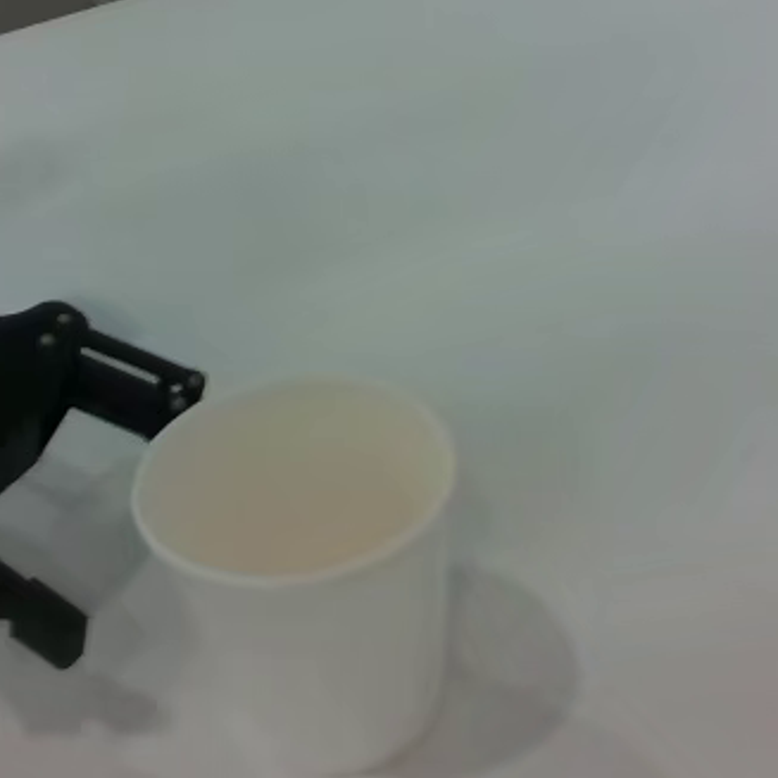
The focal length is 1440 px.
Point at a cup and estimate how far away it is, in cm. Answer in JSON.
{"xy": [291, 498], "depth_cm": 37.7}
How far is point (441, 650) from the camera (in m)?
0.373
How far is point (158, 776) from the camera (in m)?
0.387
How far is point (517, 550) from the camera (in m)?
0.430
